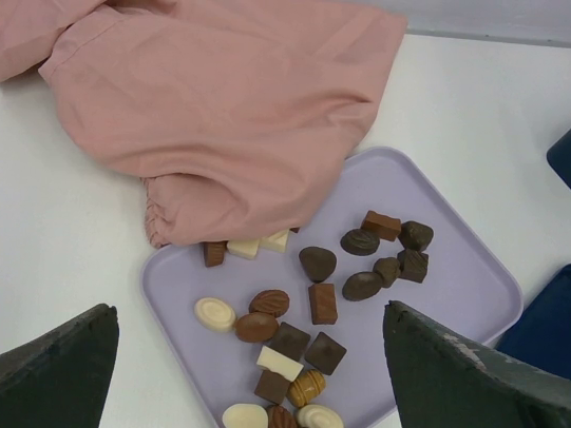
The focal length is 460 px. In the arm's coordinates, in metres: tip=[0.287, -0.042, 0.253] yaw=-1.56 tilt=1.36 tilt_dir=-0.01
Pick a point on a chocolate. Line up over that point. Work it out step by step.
Chocolate: at (324, 355)
Where the gripper would land: (228, 414)
Gap right in the picture ≈ 0.078 m
Gap up in the picture ≈ 0.046 m
Picture right, in the arm's axes = (cos(yaw), sin(yaw)) = (cos(-1.56), sin(-1.56)) = (0.011, -1.000)
Picture up, in the arm's axes = (-sin(yaw), cos(yaw)) = (1.000, 0.011)
Move = gap right × picture right + gap up × picture up = 0.078 × (0.011, -1.000) + 0.046 × (1.000, 0.011) = (0.047, -0.077) m
Goal = tip + move = (0.287, -0.042) + (0.047, -0.077) = (0.334, -0.119) m
Distance to move = √(0.047² + (-0.077)²) = 0.090 m
Lined up to begin with (within 0.02 m)? 0.090 ≥ 0.02, so no
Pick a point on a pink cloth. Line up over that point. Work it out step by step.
Pink cloth: at (219, 92)
Where the gripper would land: (228, 414)
Gap right in the picture ≈ -0.016 m
Gap up in the picture ≈ 0.297 m
Picture right, in the arm's axes = (cos(yaw), sin(yaw)) = (cos(-1.56), sin(-1.56)) = (0.011, -1.000)
Picture up, in the arm's axes = (-sin(yaw), cos(yaw)) = (1.000, 0.011)
Move = gap right × picture right + gap up × picture up = -0.016 × (0.011, -1.000) + 0.297 × (1.000, 0.011) = (0.297, 0.019) m
Goal = tip + move = (0.287, -0.042) + (0.297, 0.019) = (0.584, -0.023) m
Distance to move = √(0.297² + 0.019²) = 0.298 m
Lined up to begin with (within 0.02 m)? 0.298 ≥ 0.02, so no
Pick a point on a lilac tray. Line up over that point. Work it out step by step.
Lilac tray: at (467, 295)
Where the gripper would land: (228, 414)
Gap right in the picture ≈ 0.222 m
Gap up in the picture ≈ 0.110 m
Picture right, in the arm's axes = (cos(yaw), sin(yaw)) = (cos(-1.56), sin(-1.56)) = (0.011, -1.000)
Picture up, in the arm's axes = (-sin(yaw), cos(yaw)) = (1.000, 0.011)
Move = gap right × picture right + gap up × picture up = 0.222 × (0.011, -1.000) + 0.110 × (1.000, 0.011) = (0.112, -0.221) m
Goal = tip + move = (0.287, -0.042) + (0.112, -0.221) = (0.399, -0.263) m
Distance to move = √(0.112² + (-0.221)²) = 0.248 m
Lined up to begin with (within 0.02 m)? 0.248 ≥ 0.02, so no
